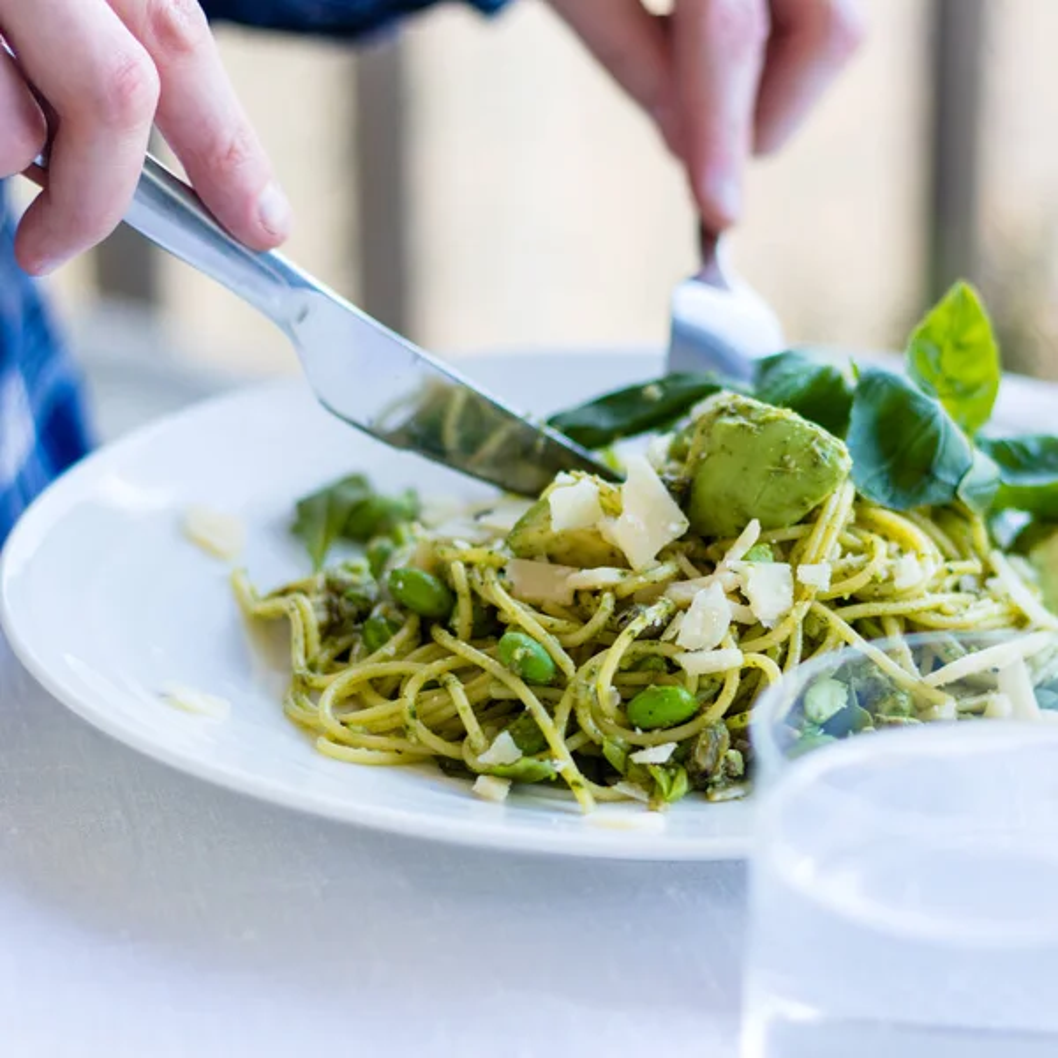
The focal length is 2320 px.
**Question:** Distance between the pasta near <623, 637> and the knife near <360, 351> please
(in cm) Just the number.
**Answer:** 9.5

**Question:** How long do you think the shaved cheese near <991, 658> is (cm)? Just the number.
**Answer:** 3.0

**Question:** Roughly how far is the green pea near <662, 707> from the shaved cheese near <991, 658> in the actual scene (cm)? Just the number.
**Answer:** 7.3

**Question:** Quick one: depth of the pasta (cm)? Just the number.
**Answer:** 53.4

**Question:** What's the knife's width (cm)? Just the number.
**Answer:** 2.4

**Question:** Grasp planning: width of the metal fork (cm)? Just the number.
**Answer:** 2.9

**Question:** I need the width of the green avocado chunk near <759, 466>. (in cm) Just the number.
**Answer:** 3.6

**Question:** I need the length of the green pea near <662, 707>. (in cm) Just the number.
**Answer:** 1.6

